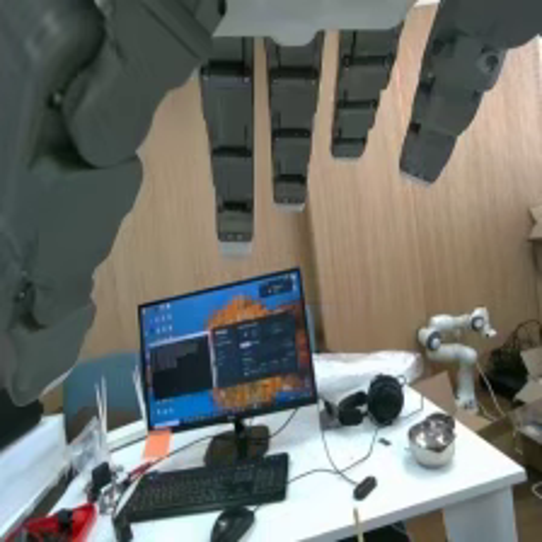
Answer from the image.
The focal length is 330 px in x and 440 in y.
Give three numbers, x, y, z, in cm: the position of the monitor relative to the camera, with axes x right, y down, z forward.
(-13.8, 19.6, 105.2)
